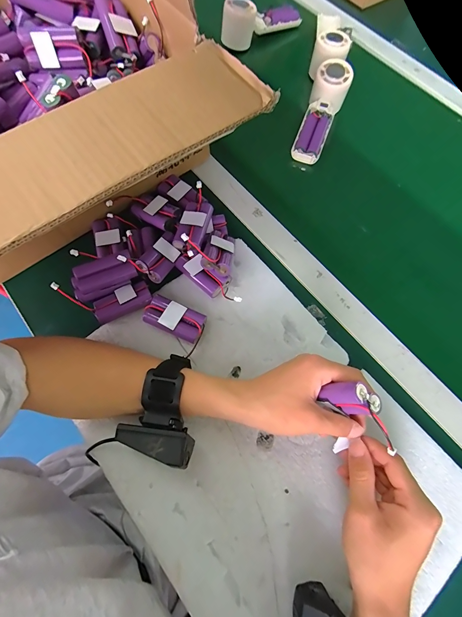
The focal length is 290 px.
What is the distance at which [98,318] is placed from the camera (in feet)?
1.115

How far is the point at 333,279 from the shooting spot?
38.8cm

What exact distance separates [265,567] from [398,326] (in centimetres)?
50.1

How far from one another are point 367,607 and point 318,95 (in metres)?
0.614

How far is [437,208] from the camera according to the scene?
1.919ft

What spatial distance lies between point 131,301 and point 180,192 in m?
0.169

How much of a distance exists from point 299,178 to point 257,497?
0.551 meters

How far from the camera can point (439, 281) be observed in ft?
1.903

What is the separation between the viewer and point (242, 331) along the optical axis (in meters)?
0.345

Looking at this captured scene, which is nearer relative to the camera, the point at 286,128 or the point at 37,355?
the point at 37,355

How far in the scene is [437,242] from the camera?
0.585 metres

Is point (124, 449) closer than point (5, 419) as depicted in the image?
No

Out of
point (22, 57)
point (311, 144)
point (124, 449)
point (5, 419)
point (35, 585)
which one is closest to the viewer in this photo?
point (35, 585)

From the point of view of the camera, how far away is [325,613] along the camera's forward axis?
0.229 meters

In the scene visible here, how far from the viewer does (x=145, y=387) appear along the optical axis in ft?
0.878

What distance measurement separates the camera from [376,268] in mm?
633

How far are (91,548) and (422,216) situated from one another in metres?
0.726

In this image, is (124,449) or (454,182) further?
(454,182)

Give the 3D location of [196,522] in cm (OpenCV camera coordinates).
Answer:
(-3.3, 20.4, 28.0)

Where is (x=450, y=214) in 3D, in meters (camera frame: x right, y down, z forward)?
(0.432, -0.185, 0.577)

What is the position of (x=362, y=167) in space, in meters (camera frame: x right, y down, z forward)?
(0.262, -0.282, 0.584)

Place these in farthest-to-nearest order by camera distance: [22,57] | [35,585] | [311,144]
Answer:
[311,144], [22,57], [35,585]

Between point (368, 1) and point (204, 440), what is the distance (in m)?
0.864
